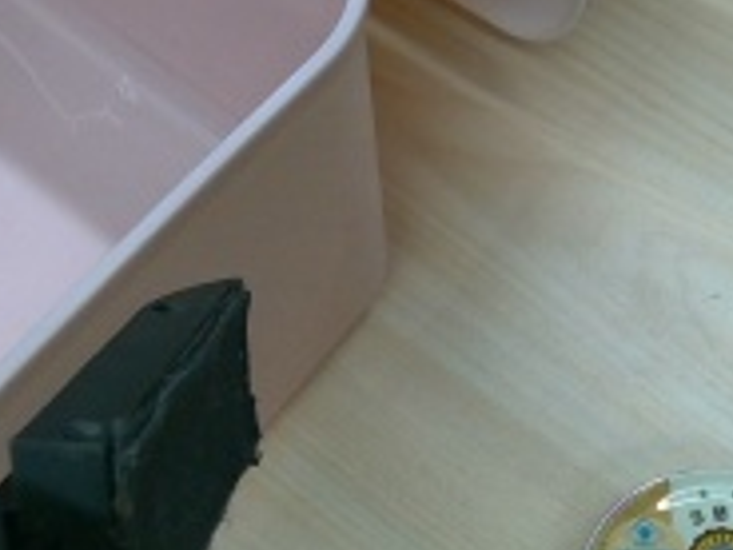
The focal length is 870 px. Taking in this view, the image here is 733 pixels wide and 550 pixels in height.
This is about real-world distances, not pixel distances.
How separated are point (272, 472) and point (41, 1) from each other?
0.177 m

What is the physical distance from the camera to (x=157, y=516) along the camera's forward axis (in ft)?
0.232

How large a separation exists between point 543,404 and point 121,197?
0.143 meters

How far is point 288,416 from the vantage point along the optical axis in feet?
0.809

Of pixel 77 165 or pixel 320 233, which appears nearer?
pixel 320 233

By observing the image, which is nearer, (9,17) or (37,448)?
(37,448)

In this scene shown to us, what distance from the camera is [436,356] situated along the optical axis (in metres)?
0.249

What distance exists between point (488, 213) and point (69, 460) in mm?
211

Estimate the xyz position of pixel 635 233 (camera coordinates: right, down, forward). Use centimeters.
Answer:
(8.3, -1.3, 25.8)

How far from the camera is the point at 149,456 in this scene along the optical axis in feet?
0.228

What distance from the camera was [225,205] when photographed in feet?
0.467

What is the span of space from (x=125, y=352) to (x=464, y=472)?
0.171 metres

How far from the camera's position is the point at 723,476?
206 mm

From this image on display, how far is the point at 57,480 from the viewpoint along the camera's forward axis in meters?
0.066

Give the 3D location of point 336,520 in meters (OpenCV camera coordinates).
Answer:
(-0.007, 0.066, 0.235)

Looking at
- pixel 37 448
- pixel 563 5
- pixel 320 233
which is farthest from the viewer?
pixel 563 5

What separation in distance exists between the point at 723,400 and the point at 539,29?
0.409ft

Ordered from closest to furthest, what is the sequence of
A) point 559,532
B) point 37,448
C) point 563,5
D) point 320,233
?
point 37,448
point 320,233
point 559,532
point 563,5

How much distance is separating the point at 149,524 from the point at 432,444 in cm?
17.7

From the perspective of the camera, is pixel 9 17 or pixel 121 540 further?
pixel 9 17

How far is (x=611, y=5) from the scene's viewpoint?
290 millimetres

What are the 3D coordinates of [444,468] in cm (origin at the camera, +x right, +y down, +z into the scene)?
(2.2, 5.3, 23.7)

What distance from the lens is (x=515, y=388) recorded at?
24.3 centimetres
